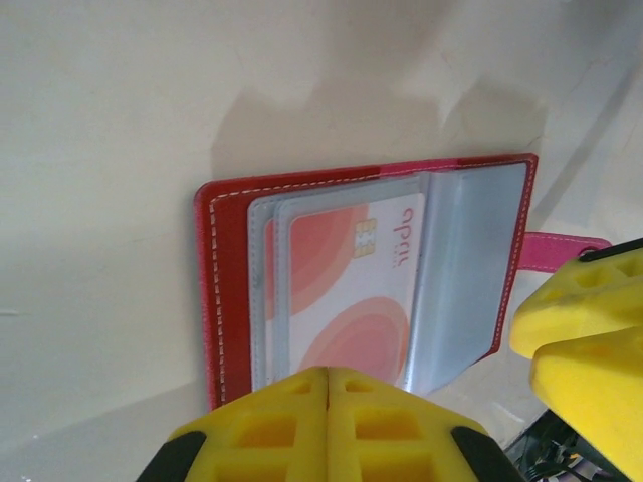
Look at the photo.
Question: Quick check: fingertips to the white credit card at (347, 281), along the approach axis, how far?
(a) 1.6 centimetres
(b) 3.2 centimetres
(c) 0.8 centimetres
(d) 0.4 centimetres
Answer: b

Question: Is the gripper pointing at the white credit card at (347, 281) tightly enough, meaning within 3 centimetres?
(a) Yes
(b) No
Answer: a

